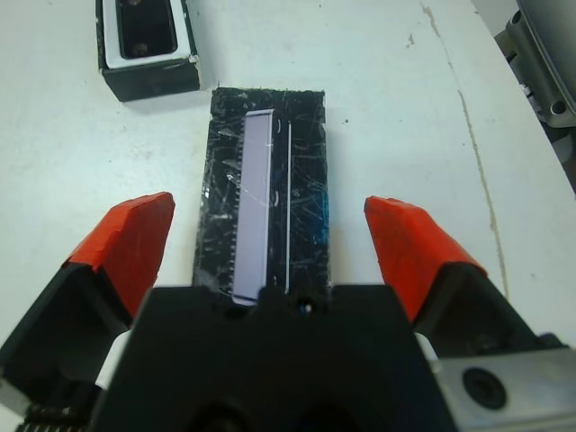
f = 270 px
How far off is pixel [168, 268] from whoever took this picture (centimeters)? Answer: 13.0 centimeters
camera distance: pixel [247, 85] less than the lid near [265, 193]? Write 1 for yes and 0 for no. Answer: 0
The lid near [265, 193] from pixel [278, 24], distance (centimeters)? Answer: 12.8 centimeters
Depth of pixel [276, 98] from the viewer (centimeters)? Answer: 12.4 centimeters
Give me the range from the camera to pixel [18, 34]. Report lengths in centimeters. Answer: 16.7 centimeters
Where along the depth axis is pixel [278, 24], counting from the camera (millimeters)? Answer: 170 millimeters
